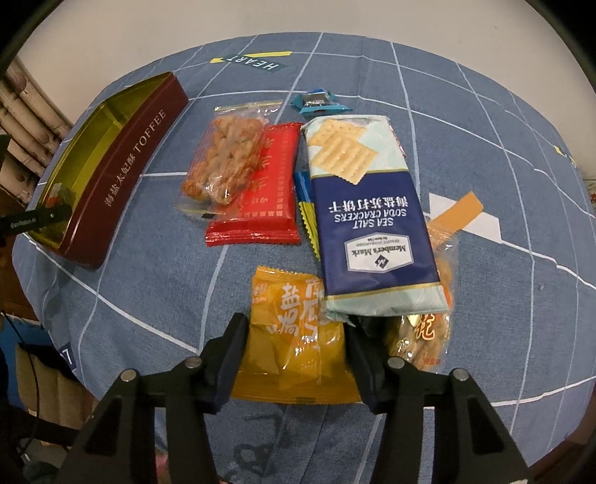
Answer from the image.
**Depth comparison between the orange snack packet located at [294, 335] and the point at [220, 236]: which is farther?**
The point at [220, 236]

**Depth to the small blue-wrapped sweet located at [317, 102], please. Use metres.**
~0.153 m

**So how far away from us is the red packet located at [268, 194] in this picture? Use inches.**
~5.5 in

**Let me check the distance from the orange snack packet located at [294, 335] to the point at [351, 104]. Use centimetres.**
~20.9 cm

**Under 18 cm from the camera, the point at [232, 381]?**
Yes

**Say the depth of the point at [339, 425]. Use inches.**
~4.2 in

